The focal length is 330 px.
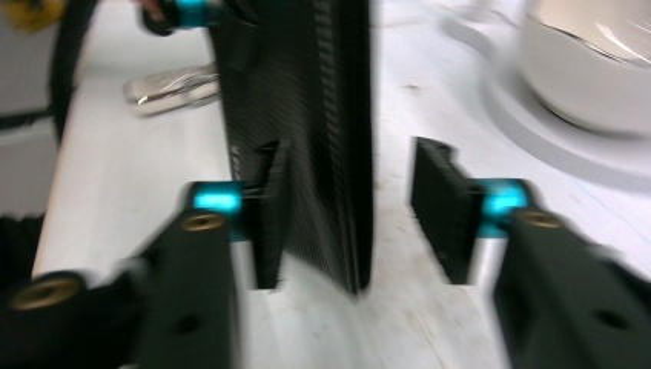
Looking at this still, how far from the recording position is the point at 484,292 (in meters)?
0.16

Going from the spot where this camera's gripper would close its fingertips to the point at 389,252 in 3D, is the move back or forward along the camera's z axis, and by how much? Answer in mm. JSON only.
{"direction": "forward", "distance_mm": 59}

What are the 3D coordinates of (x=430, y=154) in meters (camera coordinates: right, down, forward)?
(0.032, -0.009, 0.101)

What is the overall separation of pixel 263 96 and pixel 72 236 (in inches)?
5.32

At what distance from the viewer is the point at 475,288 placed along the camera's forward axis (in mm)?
158

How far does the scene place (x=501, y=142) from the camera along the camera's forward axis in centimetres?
22.7

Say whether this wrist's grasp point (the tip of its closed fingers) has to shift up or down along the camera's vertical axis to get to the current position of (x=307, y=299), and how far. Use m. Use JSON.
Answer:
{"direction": "down", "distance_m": 0.047}

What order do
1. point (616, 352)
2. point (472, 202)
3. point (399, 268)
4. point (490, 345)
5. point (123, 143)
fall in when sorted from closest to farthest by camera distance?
point (616, 352), point (472, 202), point (490, 345), point (399, 268), point (123, 143)

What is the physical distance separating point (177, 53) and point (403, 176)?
0.25 m

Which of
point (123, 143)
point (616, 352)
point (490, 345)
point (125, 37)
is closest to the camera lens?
point (616, 352)

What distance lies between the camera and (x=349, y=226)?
0.13 metres

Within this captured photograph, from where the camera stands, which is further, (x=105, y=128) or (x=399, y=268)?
(x=105, y=128)

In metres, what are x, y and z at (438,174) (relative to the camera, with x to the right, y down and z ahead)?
(0.032, -0.003, 0.094)

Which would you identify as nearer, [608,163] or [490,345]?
[490,345]

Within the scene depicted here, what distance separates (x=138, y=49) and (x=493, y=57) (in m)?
0.32

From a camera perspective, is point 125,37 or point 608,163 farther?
point 125,37

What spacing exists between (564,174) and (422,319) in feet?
0.45

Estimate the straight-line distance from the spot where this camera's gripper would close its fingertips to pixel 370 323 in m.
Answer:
0.07

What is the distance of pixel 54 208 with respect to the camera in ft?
0.63

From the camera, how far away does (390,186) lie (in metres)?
0.20

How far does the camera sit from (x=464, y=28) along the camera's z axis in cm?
31.9

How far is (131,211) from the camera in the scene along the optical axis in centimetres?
19.0

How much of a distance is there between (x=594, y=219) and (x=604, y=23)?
0.452 ft

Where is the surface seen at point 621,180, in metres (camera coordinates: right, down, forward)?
(0.175, -0.002, 0.196)

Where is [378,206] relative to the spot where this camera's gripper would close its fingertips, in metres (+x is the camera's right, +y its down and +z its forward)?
(0.022, 0.006, 0.079)

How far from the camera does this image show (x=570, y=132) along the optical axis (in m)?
0.21

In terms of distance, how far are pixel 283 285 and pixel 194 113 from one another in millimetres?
157
